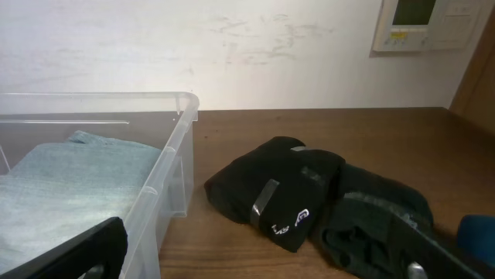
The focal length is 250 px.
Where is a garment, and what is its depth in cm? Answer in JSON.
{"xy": [282, 170], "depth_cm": 32.7}
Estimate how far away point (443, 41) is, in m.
0.560
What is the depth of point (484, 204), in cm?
34.8
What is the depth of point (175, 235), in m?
0.299
